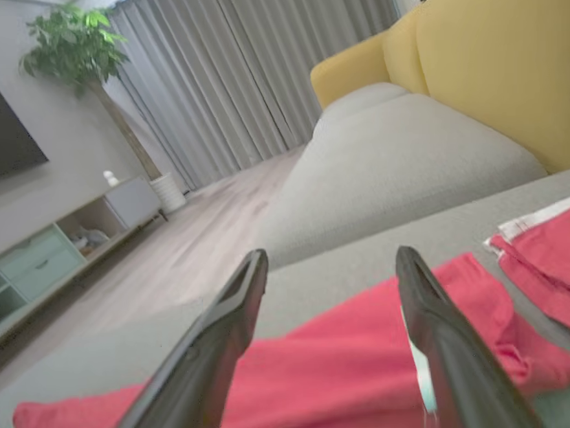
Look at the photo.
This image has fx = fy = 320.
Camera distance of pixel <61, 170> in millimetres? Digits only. 2797
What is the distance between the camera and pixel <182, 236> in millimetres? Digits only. 2420
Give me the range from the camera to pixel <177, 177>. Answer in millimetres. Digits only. 4130
